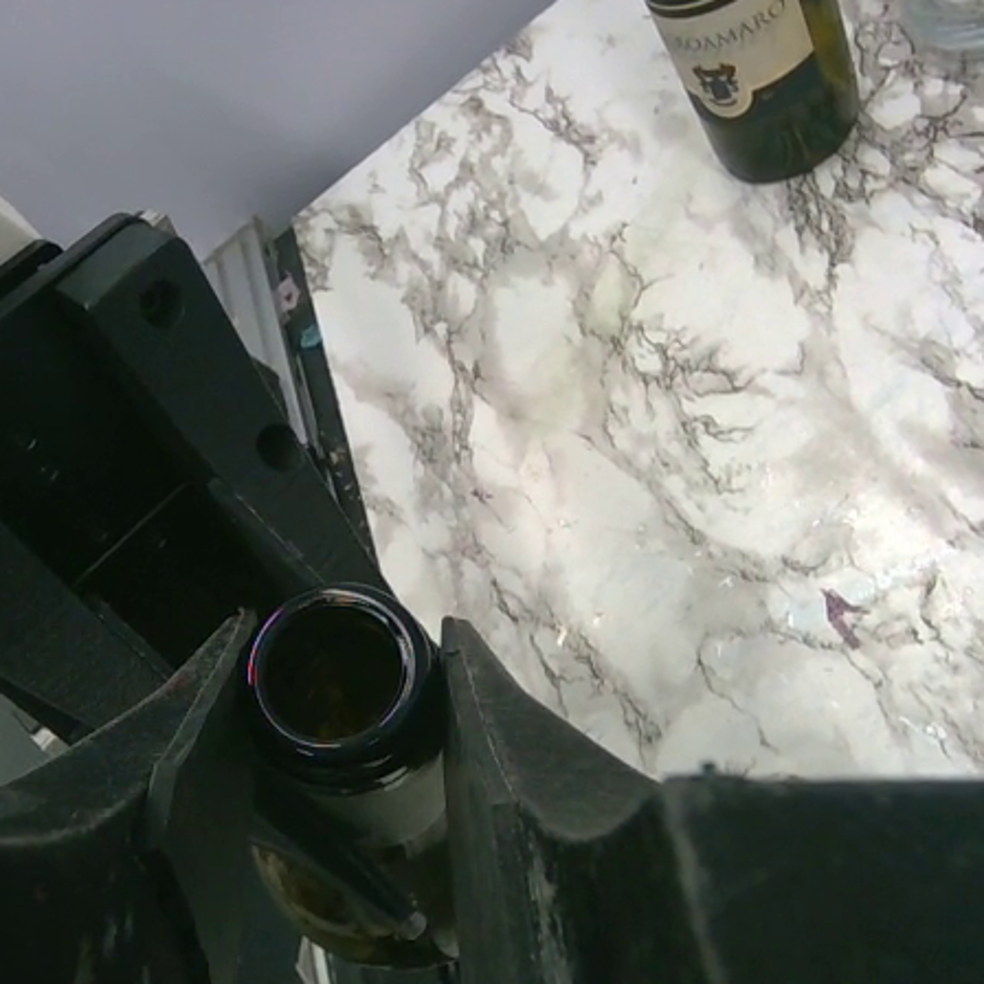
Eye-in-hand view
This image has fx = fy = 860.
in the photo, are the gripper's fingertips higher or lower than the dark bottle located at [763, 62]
The gripper's fingertips are lower in the photo.
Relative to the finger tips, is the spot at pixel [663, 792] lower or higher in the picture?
In the picture, the spot at pixel [663, 792] appears lower than the finger tips.
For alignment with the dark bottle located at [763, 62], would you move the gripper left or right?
Right.
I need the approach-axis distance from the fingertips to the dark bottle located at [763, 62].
That'd be 0.337 metres.
